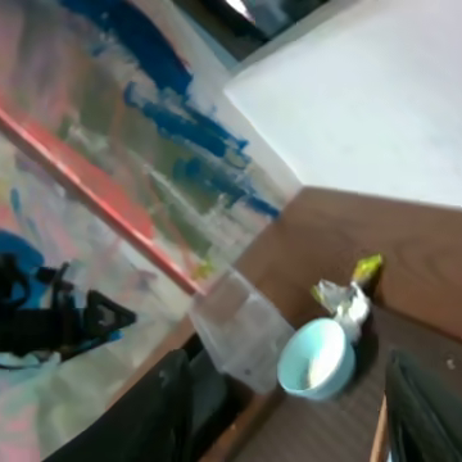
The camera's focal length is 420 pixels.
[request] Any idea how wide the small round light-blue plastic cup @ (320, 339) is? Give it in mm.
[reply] About 121 mm, judging by the image.
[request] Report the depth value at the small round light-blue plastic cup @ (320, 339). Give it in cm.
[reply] The depth is 64.3 cm.
